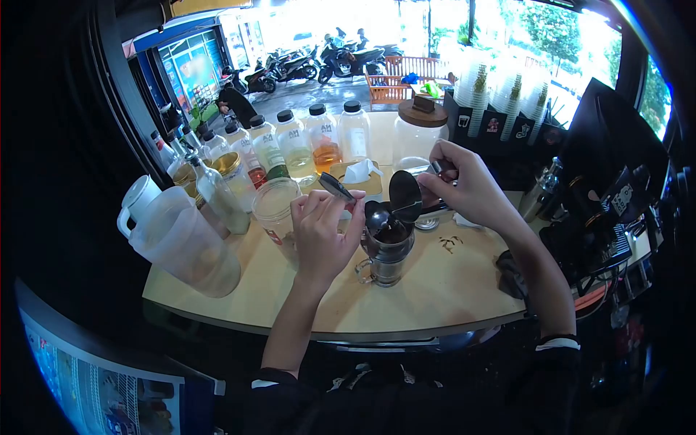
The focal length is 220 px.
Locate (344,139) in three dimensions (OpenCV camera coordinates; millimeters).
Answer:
(-22, -225, 562)

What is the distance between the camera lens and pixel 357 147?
62.9cm

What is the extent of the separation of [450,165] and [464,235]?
1.052ft

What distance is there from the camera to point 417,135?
0.514 m

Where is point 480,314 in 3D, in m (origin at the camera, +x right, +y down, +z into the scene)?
(0.270, 0.190, 0.385)

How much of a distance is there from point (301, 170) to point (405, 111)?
0.334 m

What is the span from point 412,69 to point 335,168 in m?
4.743

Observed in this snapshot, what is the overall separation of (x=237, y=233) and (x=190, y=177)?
22.0cm

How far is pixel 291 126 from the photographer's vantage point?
52.4cm

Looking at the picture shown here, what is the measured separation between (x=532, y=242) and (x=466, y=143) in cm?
39.9

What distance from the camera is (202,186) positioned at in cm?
42.8

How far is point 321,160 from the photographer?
0.643 metres

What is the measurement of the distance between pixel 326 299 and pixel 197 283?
32.7cm

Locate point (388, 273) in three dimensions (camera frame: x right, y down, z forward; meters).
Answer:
(0.069, 0.093, 0.414)

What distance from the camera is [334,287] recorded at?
457mm

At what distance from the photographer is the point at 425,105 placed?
0.456 metres

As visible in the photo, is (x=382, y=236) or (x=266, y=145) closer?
(x=382, y=236)

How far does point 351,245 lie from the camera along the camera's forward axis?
263 millimetres

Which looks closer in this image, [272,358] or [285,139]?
[272,358]

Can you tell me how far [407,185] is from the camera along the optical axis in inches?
12.06
